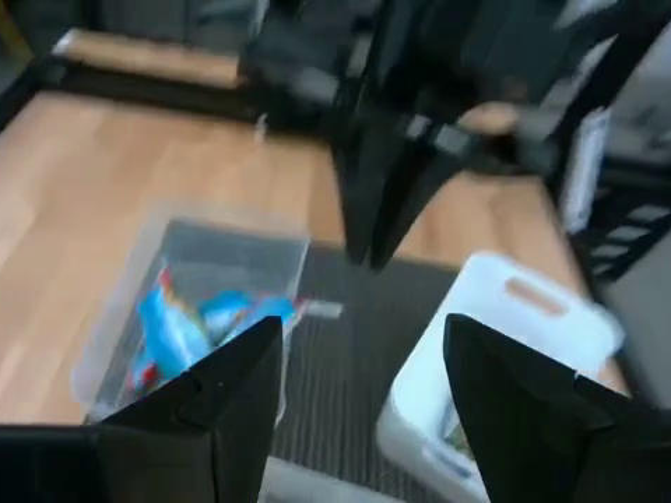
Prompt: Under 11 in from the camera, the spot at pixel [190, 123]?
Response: no

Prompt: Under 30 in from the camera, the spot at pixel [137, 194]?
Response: yes

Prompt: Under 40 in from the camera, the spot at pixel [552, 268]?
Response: yes

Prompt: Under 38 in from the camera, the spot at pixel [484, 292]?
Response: yes

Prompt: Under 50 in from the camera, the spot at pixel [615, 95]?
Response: yes

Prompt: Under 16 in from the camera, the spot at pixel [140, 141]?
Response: no

